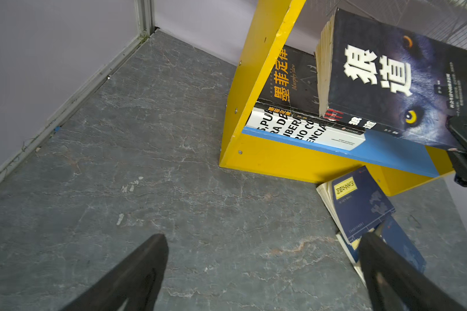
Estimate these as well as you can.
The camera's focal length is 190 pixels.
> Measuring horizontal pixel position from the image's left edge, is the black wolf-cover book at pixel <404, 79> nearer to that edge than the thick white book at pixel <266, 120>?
no
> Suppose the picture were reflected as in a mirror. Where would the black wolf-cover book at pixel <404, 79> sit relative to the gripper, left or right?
left
